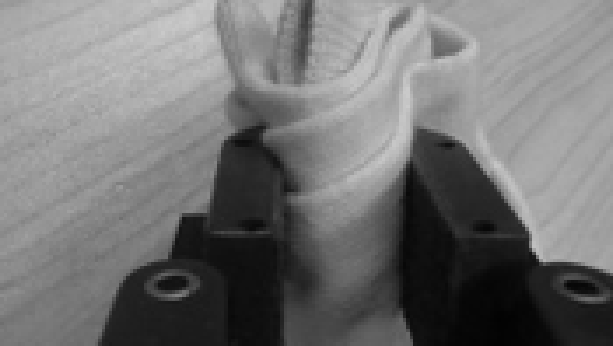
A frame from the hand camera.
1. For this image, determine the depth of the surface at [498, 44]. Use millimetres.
183 mm
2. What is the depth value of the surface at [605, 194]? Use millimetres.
175 mm
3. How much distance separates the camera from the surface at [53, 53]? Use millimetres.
132 mm
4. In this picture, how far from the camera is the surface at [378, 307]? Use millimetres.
97 mm
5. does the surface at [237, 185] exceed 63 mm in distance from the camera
yes
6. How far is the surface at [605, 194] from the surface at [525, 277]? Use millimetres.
114 mm
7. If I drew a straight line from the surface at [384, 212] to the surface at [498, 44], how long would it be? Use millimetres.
107 mm
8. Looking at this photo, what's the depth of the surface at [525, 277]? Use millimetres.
74 mm
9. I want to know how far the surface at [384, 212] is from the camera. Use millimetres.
93 mm
